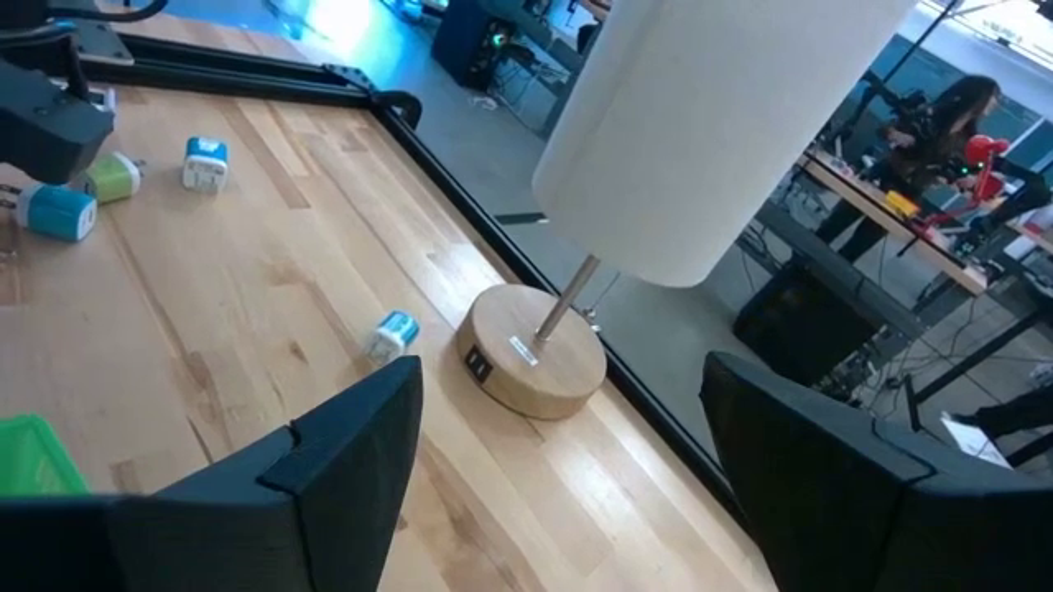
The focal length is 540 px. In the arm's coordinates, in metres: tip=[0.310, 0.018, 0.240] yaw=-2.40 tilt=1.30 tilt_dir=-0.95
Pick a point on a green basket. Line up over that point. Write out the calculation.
Green basket: at (38, 469)
Spot straight below the gripper: below the image
Offset right in the image ~ -0.158 m
Offset up in the image ~ 0.065 m
Image right, in the arm's axes = (cos(yaw), sin(yaw)) = (cos(-2.40), sin(-2.40)) = (-0.737, -0.675)
Image up, in the arm's axes = (-sin(yaw), cos(yaw)) = (0.675, -0.737)
Move = offset right * image right + offset up * image up = -0.158 * (-0.737, -0.675) + 0.065 * (0.675, -0.737) = (0.160, 0.059) m
Target = tip + move = (0.310, 0.018) + (0.160, 0.059) = (0.470, 0.077) m
Distance to move = sqrt(0.160**2 + 0.059**2) = 0.171 m
Lined up already (within 0.02 m)? 0.171 >= 0.02, so no
